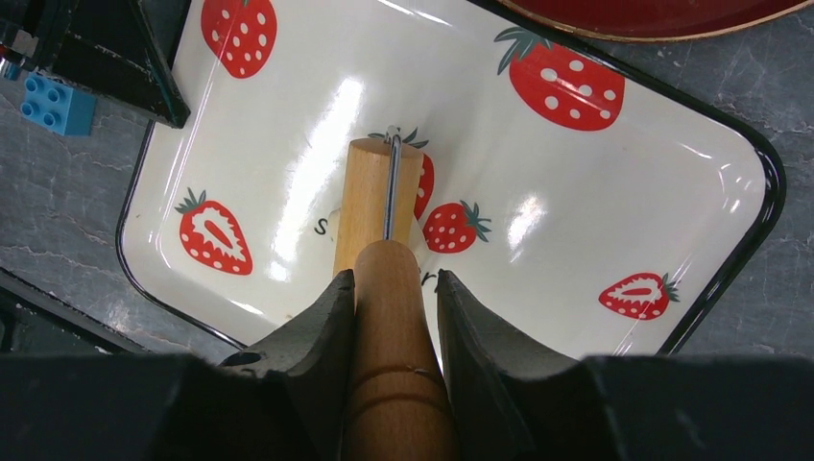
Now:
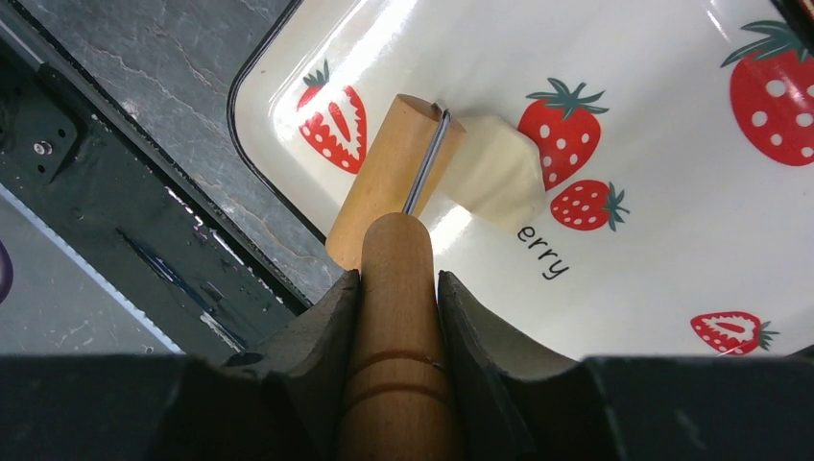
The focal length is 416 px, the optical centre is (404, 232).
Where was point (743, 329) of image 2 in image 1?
[649, 290]
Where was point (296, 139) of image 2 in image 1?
[188, 263]
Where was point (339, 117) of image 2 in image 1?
[216, 230]
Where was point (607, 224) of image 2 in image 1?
[477, 238]
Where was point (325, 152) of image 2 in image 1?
[216, 264]
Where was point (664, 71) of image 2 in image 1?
[456, 94]
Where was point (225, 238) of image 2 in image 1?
hidden
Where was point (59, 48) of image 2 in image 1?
out of view
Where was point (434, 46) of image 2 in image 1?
[267, 144]
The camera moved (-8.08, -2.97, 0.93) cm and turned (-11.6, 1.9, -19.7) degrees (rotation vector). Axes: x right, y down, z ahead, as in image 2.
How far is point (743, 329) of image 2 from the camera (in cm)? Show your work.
Match in image 1: (649, 290)
Lens distortion: small
Without the rotation = (649, 290) rotated by (11.6, -1.9, 19.7) degrees = (607, 280)
Parallax in x = 607 - 743 = -136 px
Pixels from centre = 607 - 404 = 203 px
Depth = (focal length * move right - pixels from centre * move ahead) / parallax = (416 * (-8.08) - 203 * 0.93) / (-136) = (-3361.28 - 188.79) / (-136) = -3550.07 / (-136) = 26.1 cm
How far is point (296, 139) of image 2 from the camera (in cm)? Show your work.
Match in image 1: (188, 263)
Lens distortion: small
Without the rotation = (188, 263) rotated by (11.6, -1.9, 19.7) degrees = (182, 99)
Parallax in x = 182 - 296 = -114 px
Pixels from centre = 182 - 404 = -222 px
Depth = (focal length * move right - pixels from centre * move ahead) / parallax = (416 * (-8.08) - (-222) * 0.93) / (-114) = (-3361.28 - (-206.46)) / (-114) = -3154.82 / (-114) = 27.7 cm
